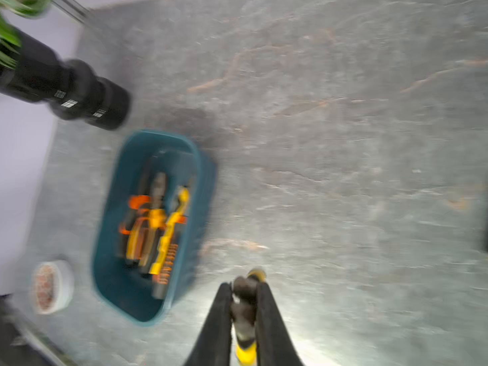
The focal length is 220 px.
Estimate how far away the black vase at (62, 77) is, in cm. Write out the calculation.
Real span ≈ 8.2 cm
Opposite edges: (50, 107), (70, 60)
Span in pixels = √((70 - 50)² + (107 - 60)²) = 51 px
Distance from the camera = focal length × real span / span in pixels = 220 × 8.2 / 51 = 35.4 cm
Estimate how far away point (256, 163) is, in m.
0.336
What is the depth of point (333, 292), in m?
0.272
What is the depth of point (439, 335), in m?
0.229
